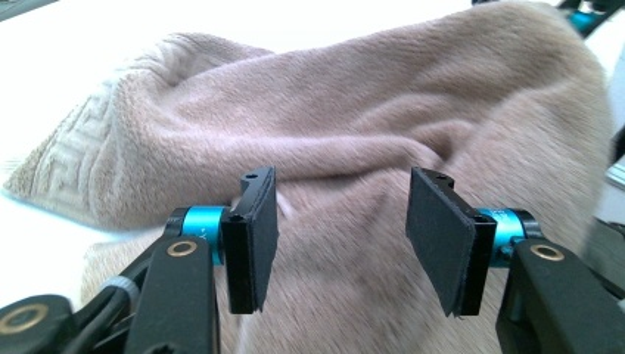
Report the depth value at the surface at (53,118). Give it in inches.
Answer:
Its depth is about 10.2 inches.
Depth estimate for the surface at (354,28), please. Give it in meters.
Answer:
Maybe 0.370 meters.
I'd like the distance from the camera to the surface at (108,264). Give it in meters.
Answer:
0.184 meters or so.
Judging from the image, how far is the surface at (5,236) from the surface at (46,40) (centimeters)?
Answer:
Around 23.0 centimeters.
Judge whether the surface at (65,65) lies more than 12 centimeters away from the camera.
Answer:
yep
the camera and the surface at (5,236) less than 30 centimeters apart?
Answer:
yep
